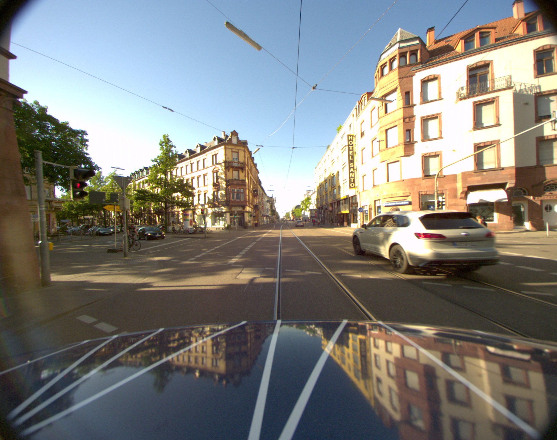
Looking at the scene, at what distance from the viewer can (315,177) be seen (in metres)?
60.7

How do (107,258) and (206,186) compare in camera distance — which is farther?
(206,186)

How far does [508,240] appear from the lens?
3274 mm

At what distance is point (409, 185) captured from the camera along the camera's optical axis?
62.4 feet

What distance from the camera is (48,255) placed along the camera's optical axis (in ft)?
16.8

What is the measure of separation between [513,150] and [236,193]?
1347 inches

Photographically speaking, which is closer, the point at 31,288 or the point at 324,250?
the point at 31,288

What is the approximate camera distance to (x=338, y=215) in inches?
1509

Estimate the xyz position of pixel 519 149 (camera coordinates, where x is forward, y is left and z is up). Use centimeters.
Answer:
(1590, -1947, 593)

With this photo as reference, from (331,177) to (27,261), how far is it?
138 feet

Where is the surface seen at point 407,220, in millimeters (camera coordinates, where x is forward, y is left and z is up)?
(5199, -3387, 39)

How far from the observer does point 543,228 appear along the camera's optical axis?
15.7 metres

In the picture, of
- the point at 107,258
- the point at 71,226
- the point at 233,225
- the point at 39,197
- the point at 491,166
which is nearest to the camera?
the point at 39,197

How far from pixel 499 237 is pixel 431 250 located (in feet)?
3.27

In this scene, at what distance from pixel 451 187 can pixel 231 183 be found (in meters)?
31.0

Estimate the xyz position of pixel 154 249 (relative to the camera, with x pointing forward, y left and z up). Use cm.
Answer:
(1381, 881, -193)

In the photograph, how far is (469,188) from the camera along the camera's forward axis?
1724 centimetres

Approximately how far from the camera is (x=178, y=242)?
17.5 meters

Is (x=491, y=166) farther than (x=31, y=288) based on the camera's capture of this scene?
Yes

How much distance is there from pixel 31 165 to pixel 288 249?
9.72m

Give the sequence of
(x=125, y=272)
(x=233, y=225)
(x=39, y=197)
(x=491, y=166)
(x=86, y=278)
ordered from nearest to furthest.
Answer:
(x=39, y=197), (x=86, y=278), (x=125, y=272), (x=491, y=166), (x=233, y=225)

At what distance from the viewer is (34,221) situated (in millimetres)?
4887

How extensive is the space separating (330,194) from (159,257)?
39251 mm
